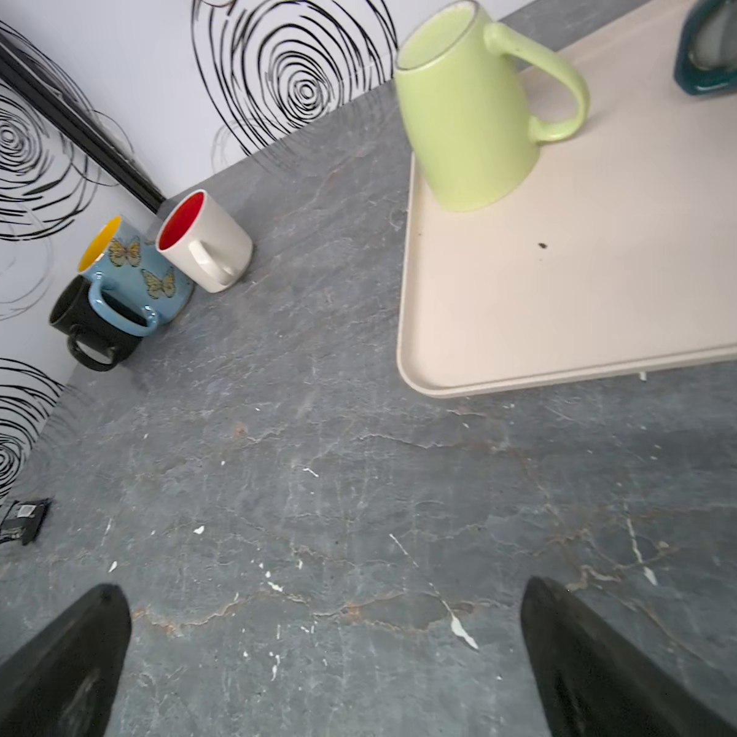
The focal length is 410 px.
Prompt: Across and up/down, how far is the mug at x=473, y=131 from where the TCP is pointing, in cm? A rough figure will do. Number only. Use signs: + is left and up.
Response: (-10, +10)

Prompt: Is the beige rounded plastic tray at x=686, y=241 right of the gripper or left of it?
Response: right

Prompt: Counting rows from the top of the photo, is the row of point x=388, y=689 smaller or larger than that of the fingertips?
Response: larger

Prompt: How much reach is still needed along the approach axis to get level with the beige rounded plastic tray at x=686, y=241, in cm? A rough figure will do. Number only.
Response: 16

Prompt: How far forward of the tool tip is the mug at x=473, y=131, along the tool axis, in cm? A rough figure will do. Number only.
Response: 25

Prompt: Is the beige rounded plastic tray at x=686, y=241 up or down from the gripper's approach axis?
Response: up

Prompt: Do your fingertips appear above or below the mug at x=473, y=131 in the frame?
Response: below

